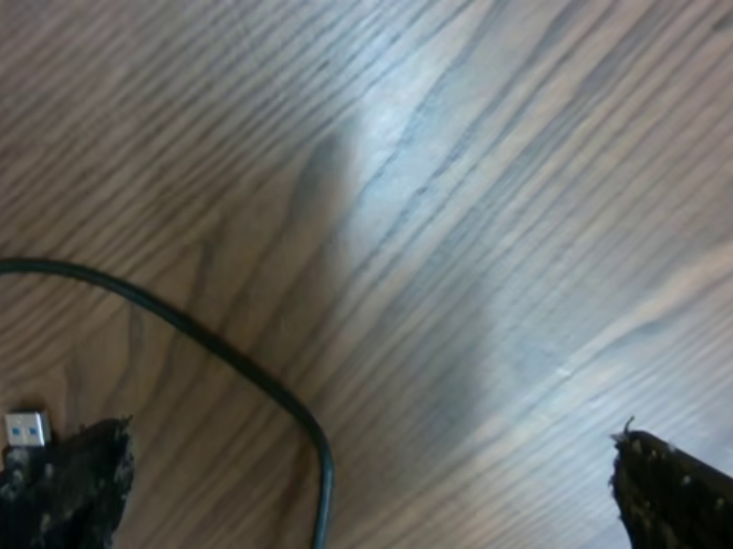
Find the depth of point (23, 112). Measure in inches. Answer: 6.1 in
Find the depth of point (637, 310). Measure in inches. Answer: 7.2 in
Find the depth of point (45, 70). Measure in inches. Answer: 6.0 in
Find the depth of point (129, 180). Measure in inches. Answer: 6.4 in
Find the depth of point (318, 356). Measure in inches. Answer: 7.0 in
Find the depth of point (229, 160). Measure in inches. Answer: 6.4 in
